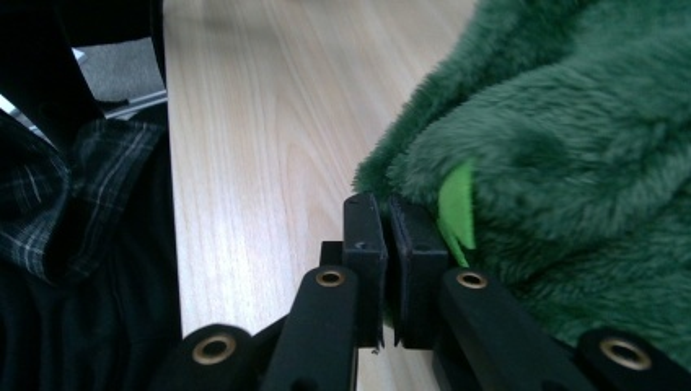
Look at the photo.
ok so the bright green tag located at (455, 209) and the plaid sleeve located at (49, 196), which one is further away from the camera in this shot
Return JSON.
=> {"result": "plaid sleeve"}
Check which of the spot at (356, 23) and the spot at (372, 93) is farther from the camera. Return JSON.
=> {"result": "spot at (356, 23)"}
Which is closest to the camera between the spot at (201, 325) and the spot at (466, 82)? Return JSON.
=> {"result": "spot at (466, 82)"}
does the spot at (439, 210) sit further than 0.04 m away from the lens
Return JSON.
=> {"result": true}
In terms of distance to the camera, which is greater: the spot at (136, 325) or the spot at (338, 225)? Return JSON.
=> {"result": "spot at (136, 325)"}
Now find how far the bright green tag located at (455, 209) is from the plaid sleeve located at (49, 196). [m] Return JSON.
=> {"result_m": 0.28}
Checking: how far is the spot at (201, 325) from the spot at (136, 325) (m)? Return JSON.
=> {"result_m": 0.11}
